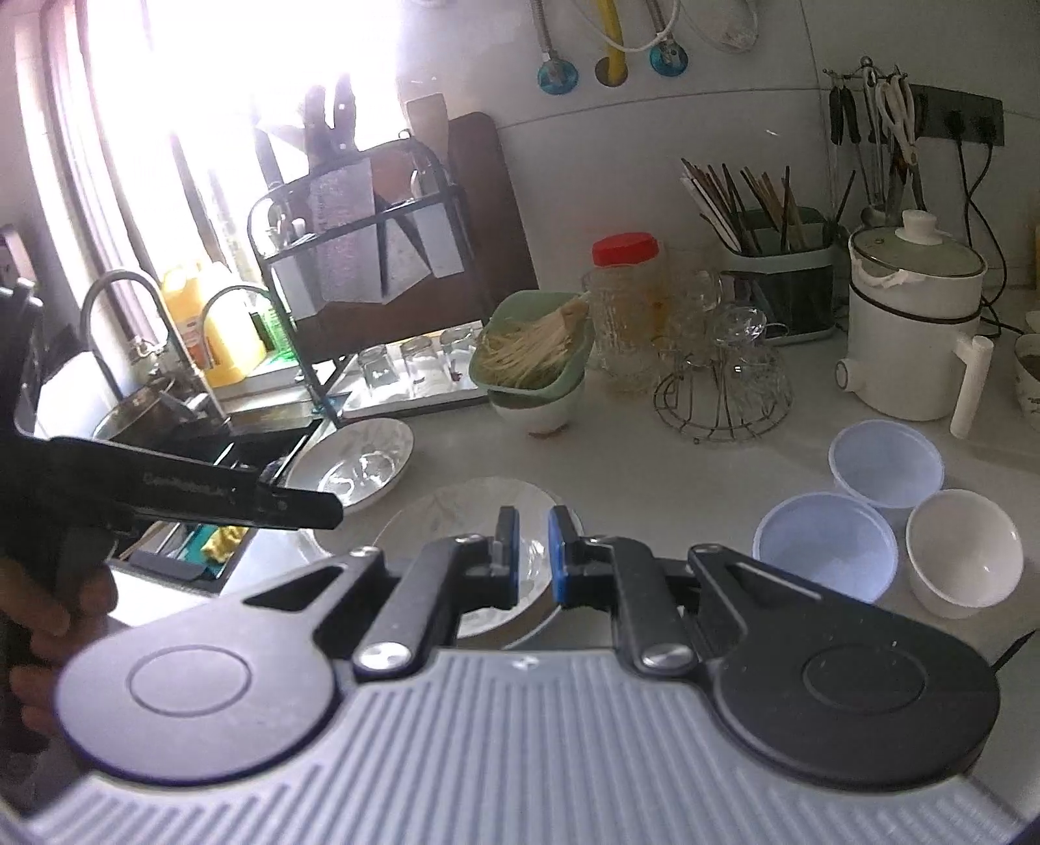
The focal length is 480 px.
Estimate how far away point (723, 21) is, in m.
0.464
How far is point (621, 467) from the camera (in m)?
0.498
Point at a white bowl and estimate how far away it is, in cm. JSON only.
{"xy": [536, 418], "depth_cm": 53.1}
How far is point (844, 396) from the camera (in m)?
0.487
